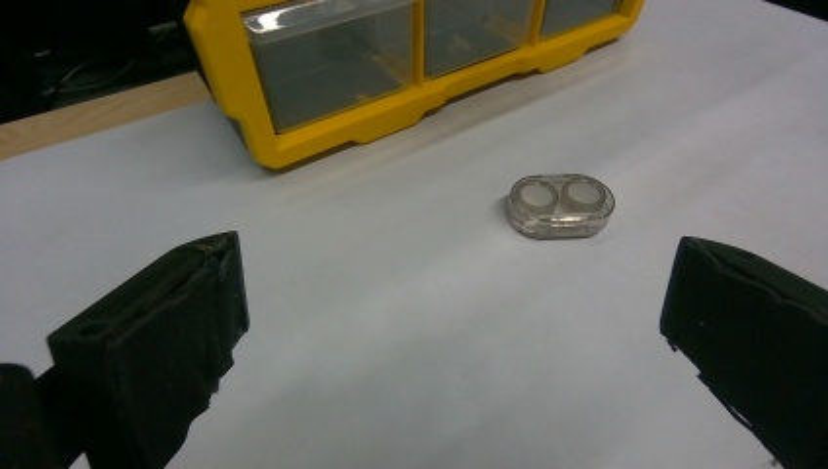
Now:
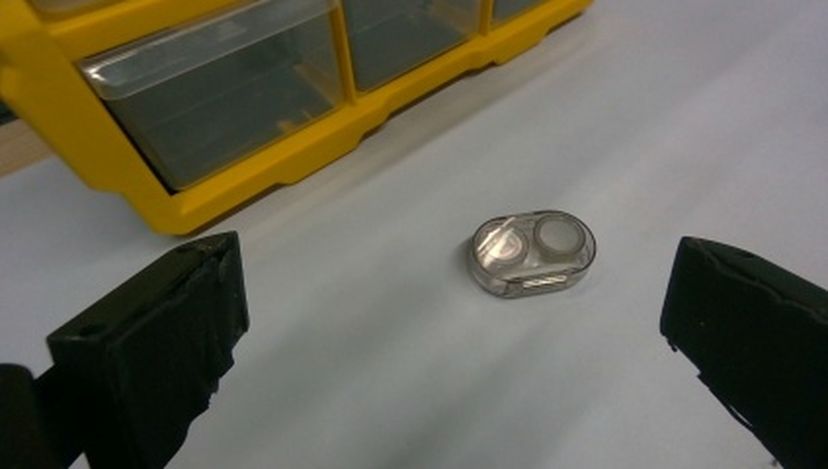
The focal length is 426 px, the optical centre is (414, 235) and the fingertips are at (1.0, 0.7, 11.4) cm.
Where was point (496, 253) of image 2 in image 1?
[530, 200]
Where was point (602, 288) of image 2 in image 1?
[619, 240]
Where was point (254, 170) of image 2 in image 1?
[338, 125]
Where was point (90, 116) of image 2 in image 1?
[240, 53]
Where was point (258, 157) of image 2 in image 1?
[341, 117]
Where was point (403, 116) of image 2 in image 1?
[457, 104]
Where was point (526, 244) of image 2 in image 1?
[556, 196]
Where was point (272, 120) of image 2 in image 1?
[353, 92]
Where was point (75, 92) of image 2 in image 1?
[235, 33]
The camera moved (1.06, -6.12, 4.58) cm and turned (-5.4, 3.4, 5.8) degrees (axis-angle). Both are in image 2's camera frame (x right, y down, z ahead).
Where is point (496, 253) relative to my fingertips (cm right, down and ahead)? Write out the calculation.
Match in image 1: (530, 200)
Lens distortion: small
With the camera's turn undone = (530, 200) rotated by (5.4, -3.4, -5.8) degrees = (499, 150)
Shift in y = 150 - 253 = -103 px
Pixels from centre = 150 - 235 = -85 px
Depth = (focal length * move down - pixels from centre * move ahead) / shift = (426 * (-6.12) - (-85) * 4.58) / (-103) = (-2607.12 - (-389.3)) / (-103) = -2217.82 / (-103) = 21.5 cm
Right of the camera = (x - centre x) * depth / focal length = (496 - 414) * 21.5 / 426 = 4.1 cm
Down from the camera = (y - centre y) * depth / focal length = (253 - 235) * 21.5 / 426 = 0.9 cm
From the fingertips = (right, down, depth) - fingertips = (4.1, 0.9, 21.5) - (1.0, 0.7, 11.4) = (3.1, 0.2, 10.1) cm
Between the fingers? no
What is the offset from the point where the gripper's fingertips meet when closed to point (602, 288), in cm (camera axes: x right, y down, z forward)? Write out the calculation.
Match in image 1: (619, 240)
Lens distortion: small
With the camera's turn undone = (619, 240) rotated by (5.4, -3.4, -5.8) degrees = (587, 181)
Shift in y = 181 - 288 = -107 px
Pixels from centre = 181 - 235 = -54 px
Depth = (focal length * move down - pixels from centre * move ahead) / shift = (426 * (-6.12) - (-54) * 4.58) / (-107) = (-2607.12 - (-247.32)) / (-107) = -2359.8 / (-107) = 22.1 cm
Right of the camera = (x - centre x) * depth / focal length = (602 - 414) * 22.1 / 426 = 9.8 cm
Down from the camera = (y - centre y) * depth / focal length = (288 - 235) * 22.1 / 426 = 2.7 cm
From the fingertips = (right, down, depth) - fingertips = (9.8, 2.7, 22.1) - (1.0, 0.7, 11.4) = (8.8, 2.0, 10.7) cm
Between the fingers? no
